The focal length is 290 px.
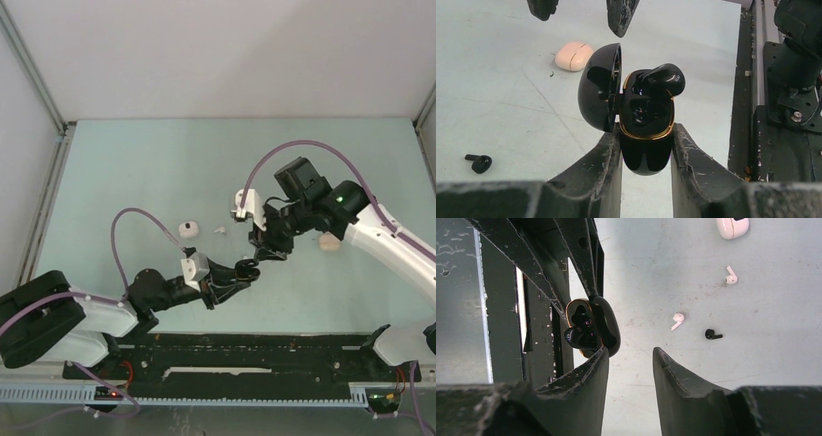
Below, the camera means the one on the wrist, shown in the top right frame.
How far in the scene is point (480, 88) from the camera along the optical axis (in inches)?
15.38

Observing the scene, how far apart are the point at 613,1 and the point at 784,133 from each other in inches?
12.31

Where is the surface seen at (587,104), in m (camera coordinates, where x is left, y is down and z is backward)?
(0.015, -0.002, -0.113)

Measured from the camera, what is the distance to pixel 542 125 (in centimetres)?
35.1

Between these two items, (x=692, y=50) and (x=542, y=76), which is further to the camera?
(x=692, y=50)

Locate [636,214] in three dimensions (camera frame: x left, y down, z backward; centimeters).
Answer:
(-0.8, 9.8, -27.8)

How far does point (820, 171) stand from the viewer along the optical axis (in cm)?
30.7

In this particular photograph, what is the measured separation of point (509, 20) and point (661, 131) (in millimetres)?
483

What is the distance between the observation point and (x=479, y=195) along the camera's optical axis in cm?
3.5

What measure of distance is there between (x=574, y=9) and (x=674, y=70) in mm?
476

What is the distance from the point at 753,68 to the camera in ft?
1.503

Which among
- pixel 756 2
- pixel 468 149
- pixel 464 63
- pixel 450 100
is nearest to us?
pixel 468 149

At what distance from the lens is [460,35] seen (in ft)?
1.561

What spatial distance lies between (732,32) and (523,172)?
42.4 cm

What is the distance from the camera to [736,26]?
1.776 feet

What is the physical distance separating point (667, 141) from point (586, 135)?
235 mm

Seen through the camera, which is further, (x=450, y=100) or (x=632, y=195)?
(x=450, y=100)

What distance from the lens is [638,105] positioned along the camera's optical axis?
0.399 feet

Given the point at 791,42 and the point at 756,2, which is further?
the point at 756,2

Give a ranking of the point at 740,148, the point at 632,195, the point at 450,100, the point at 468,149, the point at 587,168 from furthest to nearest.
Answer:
the point at 450,100 → the point at 740,148 → the point at 468,149 → the point at 632,195 → the point at 587,168

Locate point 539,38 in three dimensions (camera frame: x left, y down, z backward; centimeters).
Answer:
(14.2, -11.5, -48.0)

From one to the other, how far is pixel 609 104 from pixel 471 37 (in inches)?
17.53

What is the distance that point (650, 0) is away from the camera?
59.4cm
